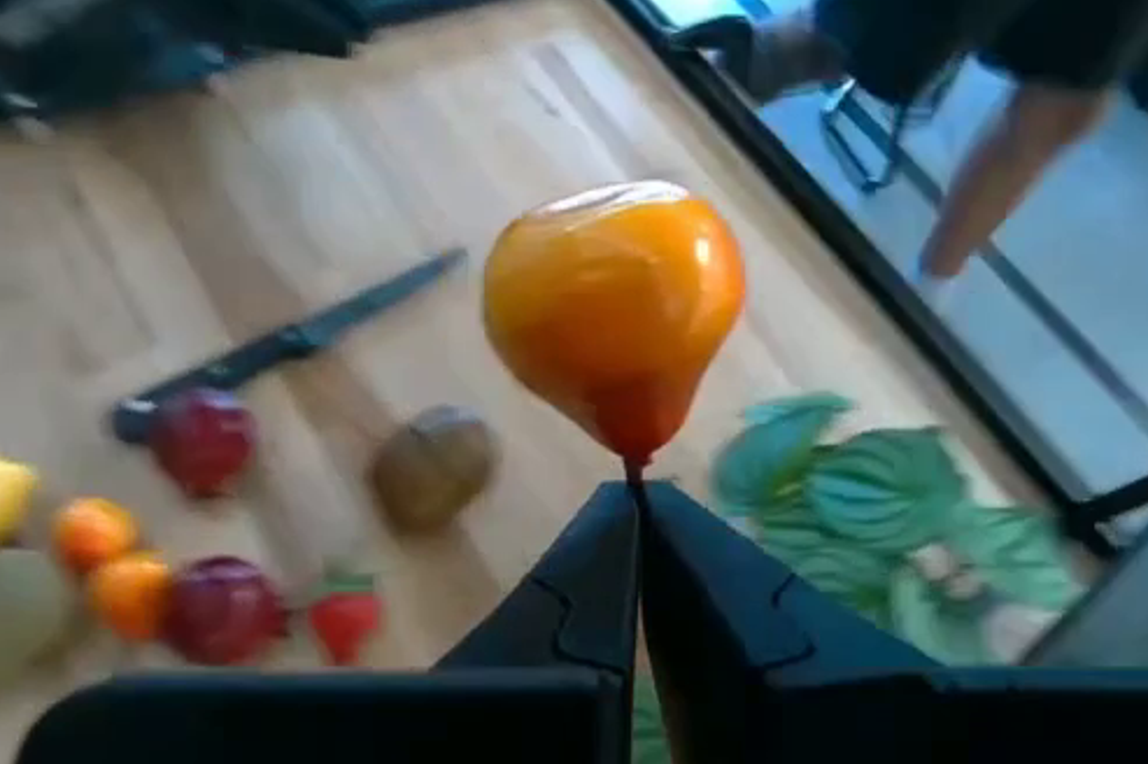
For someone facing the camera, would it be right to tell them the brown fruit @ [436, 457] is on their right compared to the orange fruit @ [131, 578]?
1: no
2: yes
1
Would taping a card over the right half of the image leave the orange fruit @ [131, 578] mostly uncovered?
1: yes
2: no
1
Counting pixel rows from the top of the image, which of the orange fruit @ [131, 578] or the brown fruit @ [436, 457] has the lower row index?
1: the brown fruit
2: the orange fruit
1
